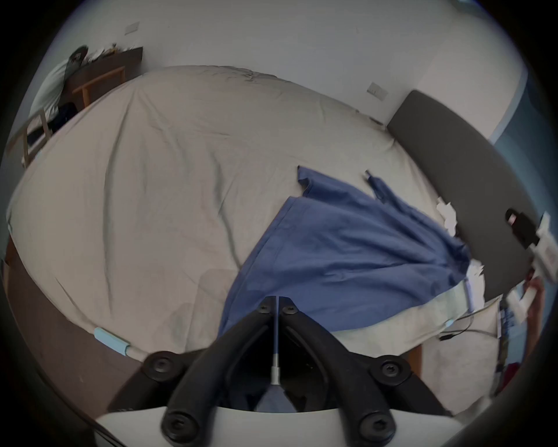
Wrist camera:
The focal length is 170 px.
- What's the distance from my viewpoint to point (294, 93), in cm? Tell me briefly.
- The depth of point (294, 93) is 70.2 centimeters.
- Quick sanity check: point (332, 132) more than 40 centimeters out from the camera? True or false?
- true
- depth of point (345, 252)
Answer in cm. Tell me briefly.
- The z-distance from the camera to point (345, 252) is 21.9 centimeters.
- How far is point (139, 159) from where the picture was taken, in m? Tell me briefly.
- Along the camera's viewing axis, point (139, 159) is 0.215 meters out.
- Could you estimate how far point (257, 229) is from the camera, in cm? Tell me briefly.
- The range from the camera to point (257, 229) is 21.9 centimeters.
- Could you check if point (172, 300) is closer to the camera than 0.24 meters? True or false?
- true
